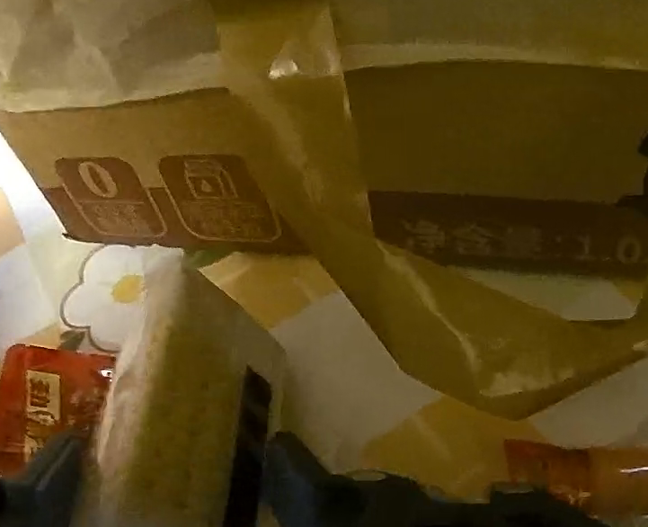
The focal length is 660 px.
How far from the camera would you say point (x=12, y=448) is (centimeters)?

About 19.0 cm

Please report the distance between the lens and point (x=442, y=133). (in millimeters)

About 179 mm

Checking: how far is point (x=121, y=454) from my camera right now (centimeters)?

About 11.4 cm

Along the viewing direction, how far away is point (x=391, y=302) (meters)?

About 0.161 m

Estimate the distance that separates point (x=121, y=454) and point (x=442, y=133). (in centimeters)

About 11.7 cm

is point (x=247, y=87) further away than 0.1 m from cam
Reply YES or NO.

YES

